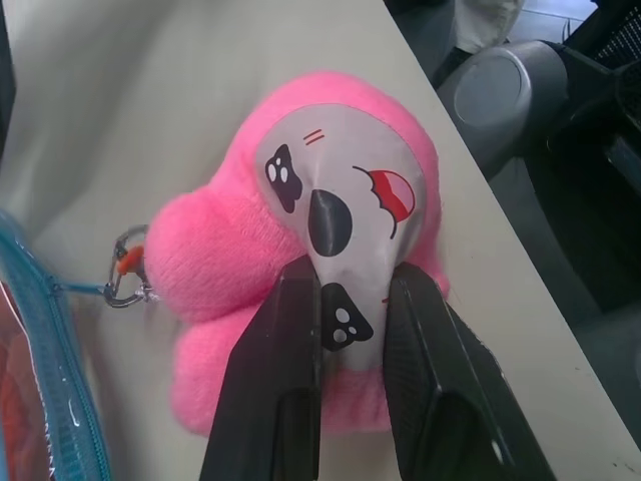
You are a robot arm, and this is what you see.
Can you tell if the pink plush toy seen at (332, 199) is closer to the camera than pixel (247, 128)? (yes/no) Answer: Yes
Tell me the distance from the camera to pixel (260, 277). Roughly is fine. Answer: About 96 mm
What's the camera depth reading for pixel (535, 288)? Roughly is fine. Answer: About 145 mm
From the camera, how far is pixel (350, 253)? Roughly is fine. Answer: About 76 mm
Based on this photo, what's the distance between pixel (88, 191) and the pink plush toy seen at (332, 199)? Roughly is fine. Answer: About 151 mm
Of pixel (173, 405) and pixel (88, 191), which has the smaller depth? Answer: Pixel (173, 405)
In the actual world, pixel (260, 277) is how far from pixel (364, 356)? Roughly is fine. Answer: About 32 mm
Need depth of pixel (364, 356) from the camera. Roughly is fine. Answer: About 79 mm
